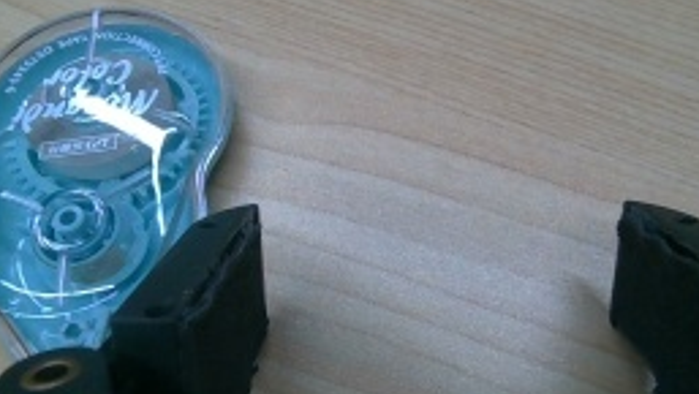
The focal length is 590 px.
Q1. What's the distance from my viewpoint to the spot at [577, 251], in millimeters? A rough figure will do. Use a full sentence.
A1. The spot at [577, 251] is at a depth of 114 mm.

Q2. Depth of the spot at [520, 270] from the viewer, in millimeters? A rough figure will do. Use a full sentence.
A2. The spot at [520, 270] sits 113 mm from the camera.

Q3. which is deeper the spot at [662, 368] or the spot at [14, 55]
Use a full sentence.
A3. Depth comparison of the spot at [662, 368] and the spot at [14, 55]: the farther is the spot at [14, 55].

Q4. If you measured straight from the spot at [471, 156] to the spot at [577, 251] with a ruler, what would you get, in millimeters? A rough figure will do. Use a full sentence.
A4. The straight-line distance between the spot at [471, 156] and the spot at [577, 251] is 30 mm.

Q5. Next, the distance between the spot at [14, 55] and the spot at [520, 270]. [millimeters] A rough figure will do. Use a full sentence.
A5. distance from the spot at [14, 55] to the spot at [520, 270] is roughly 112 mm

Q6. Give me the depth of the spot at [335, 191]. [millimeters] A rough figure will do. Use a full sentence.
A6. From where the picture was taken, the spot at [335, 191] is about 123 mm away.

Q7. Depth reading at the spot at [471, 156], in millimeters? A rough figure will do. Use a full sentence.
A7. The spot at [471, 156] lies at roughly 126 mm from the camera.

